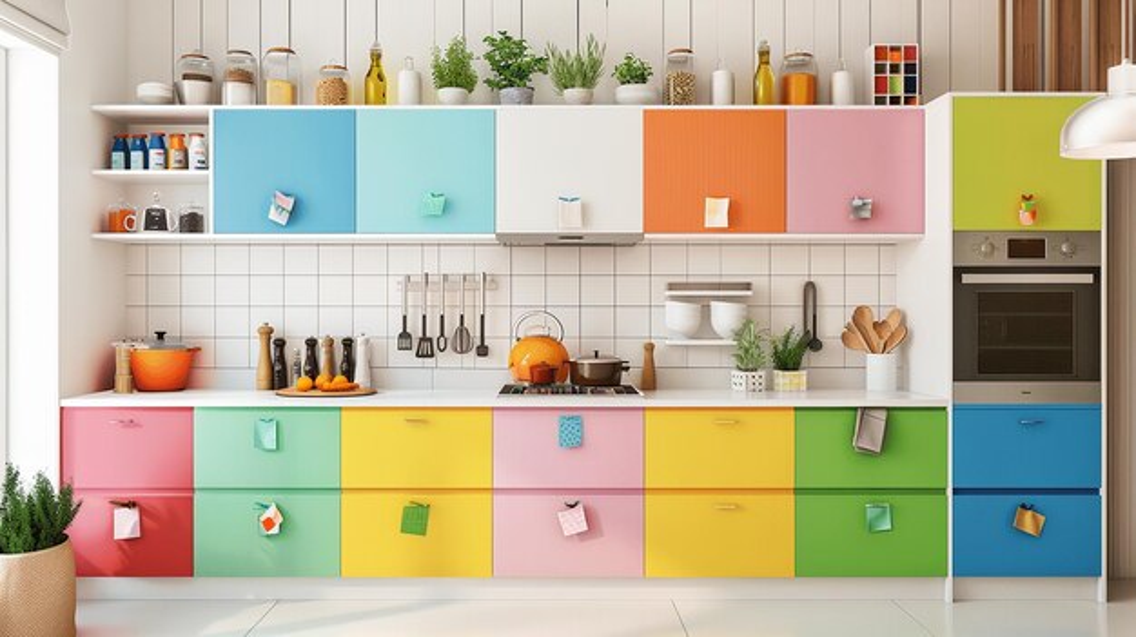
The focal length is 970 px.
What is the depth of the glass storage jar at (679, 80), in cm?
405.1
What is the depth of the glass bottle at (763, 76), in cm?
409.8
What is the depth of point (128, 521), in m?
3.68
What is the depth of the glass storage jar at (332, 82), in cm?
405.1
